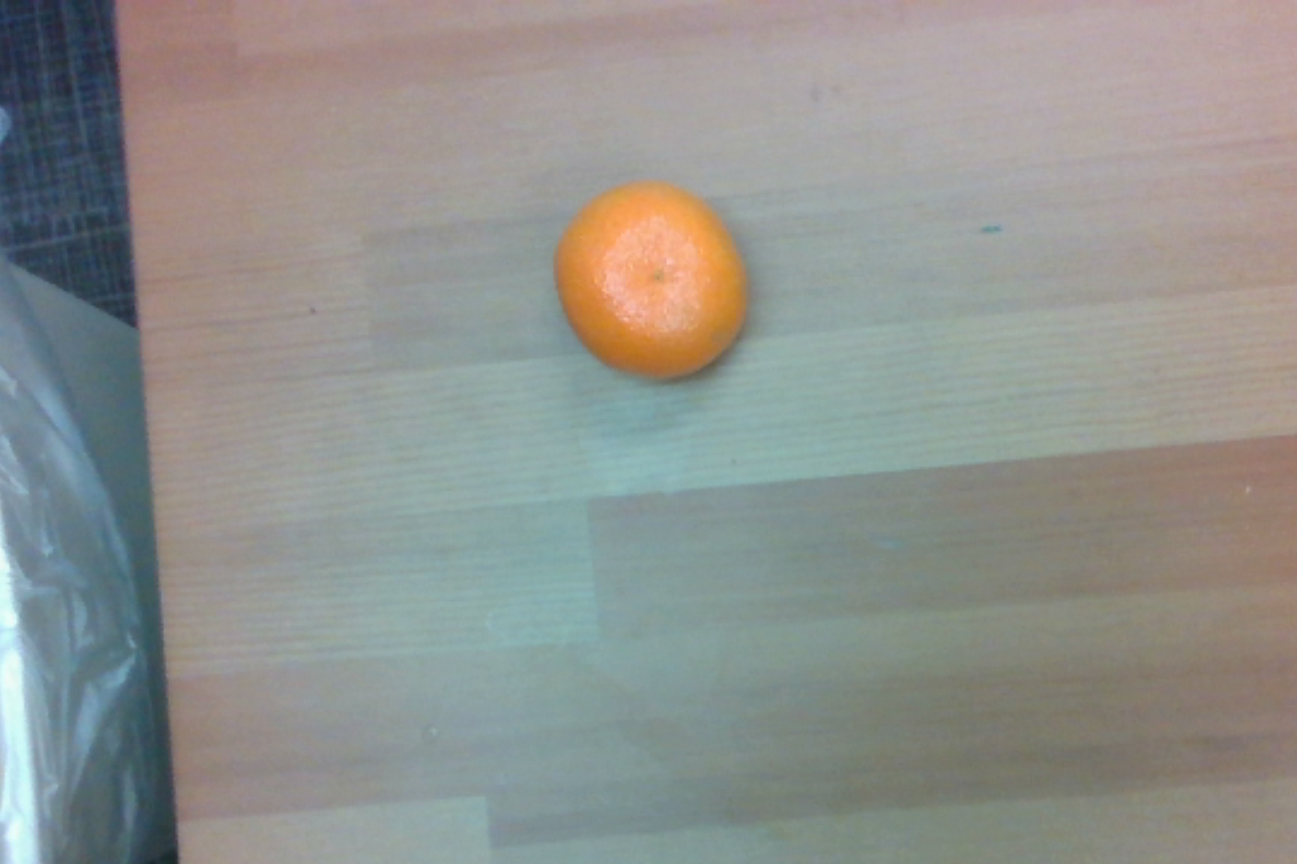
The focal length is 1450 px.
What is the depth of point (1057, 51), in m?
0.444
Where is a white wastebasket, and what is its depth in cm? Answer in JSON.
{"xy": [3, 699], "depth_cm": 41.2}
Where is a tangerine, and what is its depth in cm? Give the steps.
Location: (648, 280)
Endpoints: (603, 193), (699, 370)
Apparent size = √((699 - 603)² + (370 - 193)²) = 201 px
Actual size ≈ 5.7 cm
Distance from the camera = focal length · actual size / apparent size = 1450 · 5.7 / 201 = 41.1 cm
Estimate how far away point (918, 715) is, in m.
0.437
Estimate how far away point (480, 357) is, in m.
0.447
